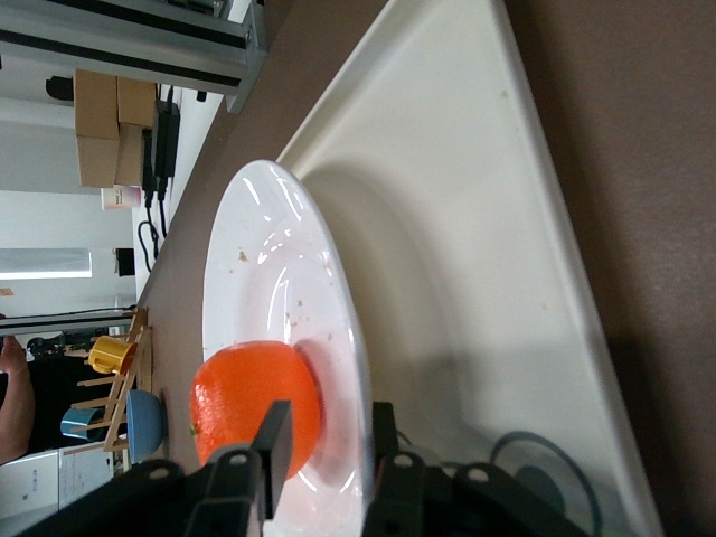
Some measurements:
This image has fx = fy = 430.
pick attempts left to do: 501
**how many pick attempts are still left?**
there are 501 pick attempts left.

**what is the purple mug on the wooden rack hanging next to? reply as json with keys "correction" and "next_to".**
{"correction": "the mug on the wooden rack is yellow, not purple", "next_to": "blue and teal dishes on the same rack"}

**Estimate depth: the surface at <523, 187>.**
About 5 inches.

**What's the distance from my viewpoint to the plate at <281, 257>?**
Its depth is about 10 inches.

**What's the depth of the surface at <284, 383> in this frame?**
9 inches from the camera.

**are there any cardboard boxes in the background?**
yes, there are brown cardboard boxes in the background.

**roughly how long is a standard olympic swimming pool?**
an olympic swimming pool is 50 metres long.

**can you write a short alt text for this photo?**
a sideways view of a black gripper at a white plate with a round orange object on it, next to a cream tray.

